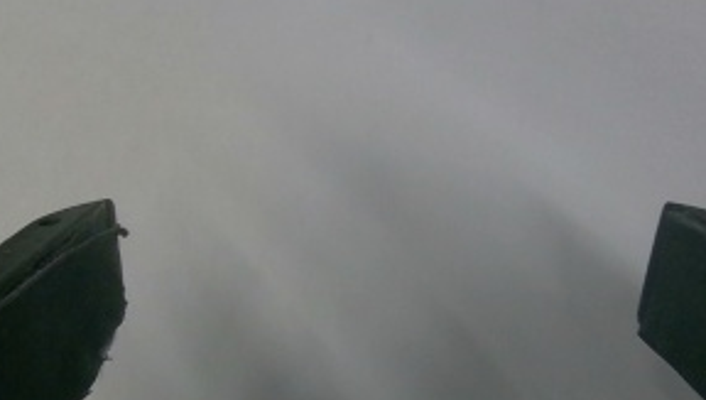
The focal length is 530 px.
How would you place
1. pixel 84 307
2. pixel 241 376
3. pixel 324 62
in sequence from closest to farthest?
pixel 84 307 < pixel 241 376 < pixel 324 62

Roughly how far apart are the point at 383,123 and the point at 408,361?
7.2 cm

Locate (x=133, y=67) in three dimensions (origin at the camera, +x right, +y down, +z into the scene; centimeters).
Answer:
(-7.5, -4.5, 17.7)

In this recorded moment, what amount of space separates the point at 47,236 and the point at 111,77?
119 mm

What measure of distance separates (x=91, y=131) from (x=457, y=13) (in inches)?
5.10

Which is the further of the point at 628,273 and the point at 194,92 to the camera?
the point at 194,92

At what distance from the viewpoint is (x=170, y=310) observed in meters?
0.135

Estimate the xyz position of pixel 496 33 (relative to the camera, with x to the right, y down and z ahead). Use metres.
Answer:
(0.049, -0.057, 0.184)

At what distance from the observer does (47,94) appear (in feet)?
0.560

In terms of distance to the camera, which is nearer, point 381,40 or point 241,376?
point 241,376

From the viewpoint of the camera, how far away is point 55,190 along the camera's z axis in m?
0.153

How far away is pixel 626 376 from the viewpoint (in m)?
0.128

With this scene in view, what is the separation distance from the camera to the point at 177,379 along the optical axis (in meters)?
0.127

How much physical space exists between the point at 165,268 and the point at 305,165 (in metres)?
0.049

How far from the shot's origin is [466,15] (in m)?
0.188

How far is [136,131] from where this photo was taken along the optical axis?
163 mm

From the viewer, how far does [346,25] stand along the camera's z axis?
18.6cm

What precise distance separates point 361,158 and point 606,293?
7.4 centimetres

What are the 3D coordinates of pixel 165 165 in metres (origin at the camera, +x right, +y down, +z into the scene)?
(-0.056, -0.010, 0.157)

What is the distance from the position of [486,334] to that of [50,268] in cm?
10.0

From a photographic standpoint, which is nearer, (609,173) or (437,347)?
(437,347)

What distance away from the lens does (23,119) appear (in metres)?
0.166

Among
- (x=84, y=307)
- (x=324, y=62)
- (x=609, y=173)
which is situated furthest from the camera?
(x=324, y=62)
